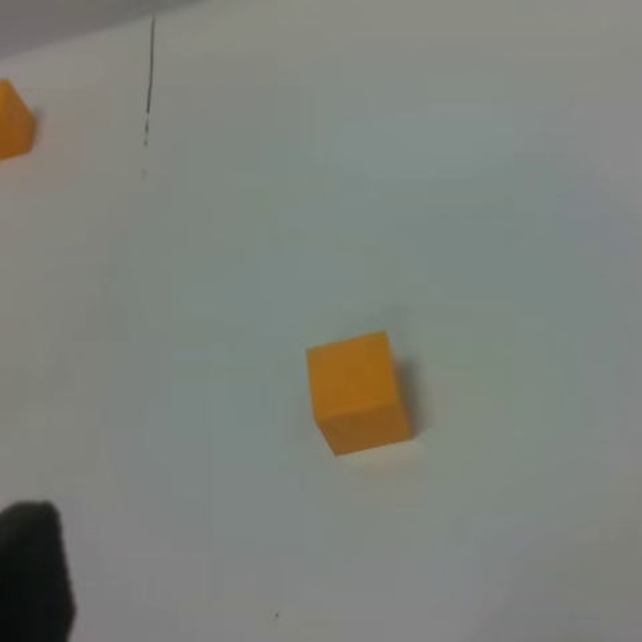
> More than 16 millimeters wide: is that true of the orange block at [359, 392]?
yes
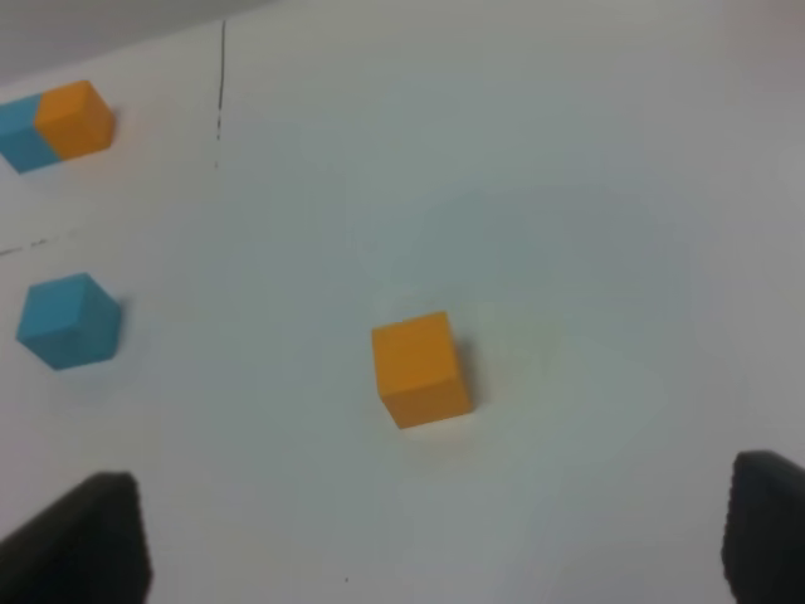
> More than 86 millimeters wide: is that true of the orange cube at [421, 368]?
no
